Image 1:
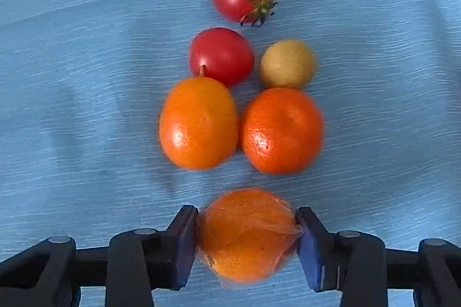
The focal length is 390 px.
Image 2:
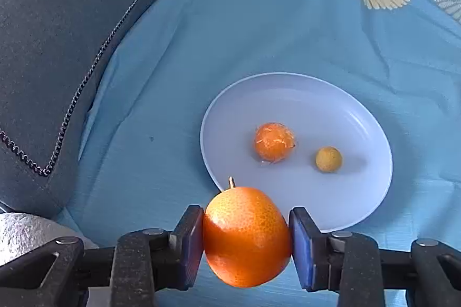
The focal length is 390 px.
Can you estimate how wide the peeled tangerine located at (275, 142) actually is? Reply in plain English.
It measures about 4.1 centimeters.
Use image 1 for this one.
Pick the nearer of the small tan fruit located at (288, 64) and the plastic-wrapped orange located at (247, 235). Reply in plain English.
Going with the plastic-wrapped orange.
